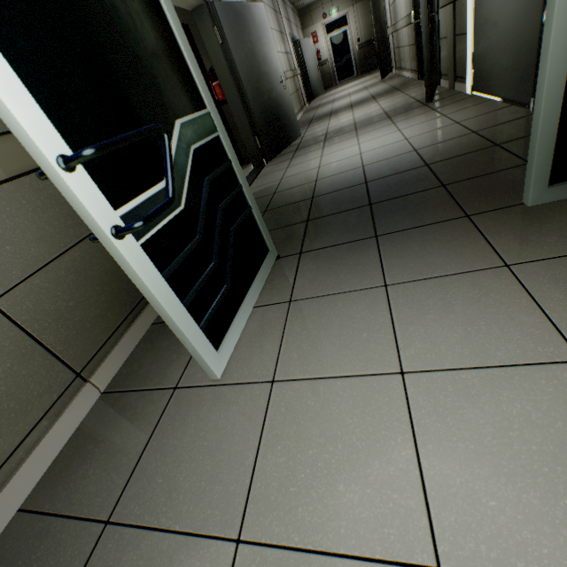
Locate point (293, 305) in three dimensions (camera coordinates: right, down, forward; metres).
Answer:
(0.05, 0.12, 1.52)

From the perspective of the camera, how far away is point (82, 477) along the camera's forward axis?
1.12m

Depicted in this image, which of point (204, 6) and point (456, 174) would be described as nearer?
point (456, 174)

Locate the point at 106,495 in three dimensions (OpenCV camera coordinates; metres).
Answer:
(-0.64, 0.77, 1.03)

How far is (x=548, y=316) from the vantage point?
3.22 feet

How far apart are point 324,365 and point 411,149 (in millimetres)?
2628

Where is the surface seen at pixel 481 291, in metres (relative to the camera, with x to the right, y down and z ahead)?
(0.81, 0.03, 1.16)

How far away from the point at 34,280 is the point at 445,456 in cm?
175

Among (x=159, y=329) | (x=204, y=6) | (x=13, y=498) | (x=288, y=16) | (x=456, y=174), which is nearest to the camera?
(x=13, y=498)

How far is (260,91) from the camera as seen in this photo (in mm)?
4445

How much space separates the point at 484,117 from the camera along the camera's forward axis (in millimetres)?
2836

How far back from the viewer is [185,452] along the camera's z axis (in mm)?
1053

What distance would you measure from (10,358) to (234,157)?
1.42 meters

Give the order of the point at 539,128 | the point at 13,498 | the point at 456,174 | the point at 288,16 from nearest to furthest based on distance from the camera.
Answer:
1. the point at 13,498
2. the point at 539,128
3. the point at 456,174
4. the point at 288,16

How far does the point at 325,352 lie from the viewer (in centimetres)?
120

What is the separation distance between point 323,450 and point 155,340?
1232mm

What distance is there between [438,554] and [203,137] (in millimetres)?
1684

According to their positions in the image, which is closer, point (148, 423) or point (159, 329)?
point (148, 423)

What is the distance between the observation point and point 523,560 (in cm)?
59

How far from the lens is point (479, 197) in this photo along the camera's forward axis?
5.65 feet

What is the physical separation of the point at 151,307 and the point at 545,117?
233cm

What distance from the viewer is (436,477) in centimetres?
74

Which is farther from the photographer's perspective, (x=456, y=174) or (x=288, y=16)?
(x=288, y=16)
